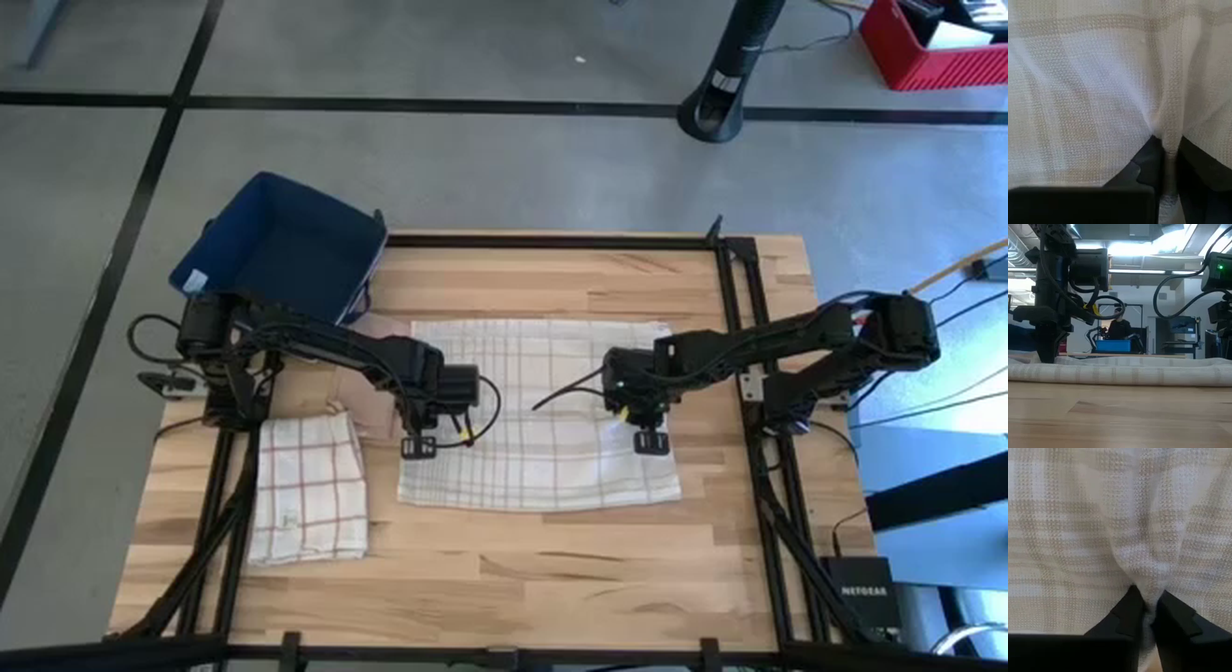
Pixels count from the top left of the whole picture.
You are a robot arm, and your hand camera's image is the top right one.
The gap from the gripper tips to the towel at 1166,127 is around 1.7 centimeters.
